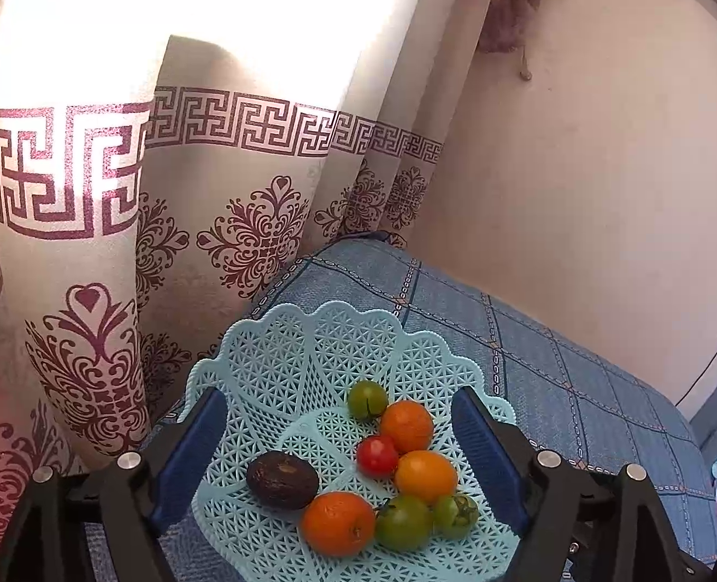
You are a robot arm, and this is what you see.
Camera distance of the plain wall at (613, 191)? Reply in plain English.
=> Roughly 0.840m.
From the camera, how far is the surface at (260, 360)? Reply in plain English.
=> The depth is 0.212m.
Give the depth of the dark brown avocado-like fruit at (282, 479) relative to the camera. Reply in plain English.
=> Looks like 0.151m.
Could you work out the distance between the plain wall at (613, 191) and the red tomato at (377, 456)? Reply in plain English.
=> They're about 1.144m apart.
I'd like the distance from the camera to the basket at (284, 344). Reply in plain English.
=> The camera is 0.227m from the basket at (284, 344).
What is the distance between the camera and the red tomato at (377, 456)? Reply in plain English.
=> Its depth is about 0.189m.
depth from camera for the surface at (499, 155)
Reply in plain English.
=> About 0.946m.
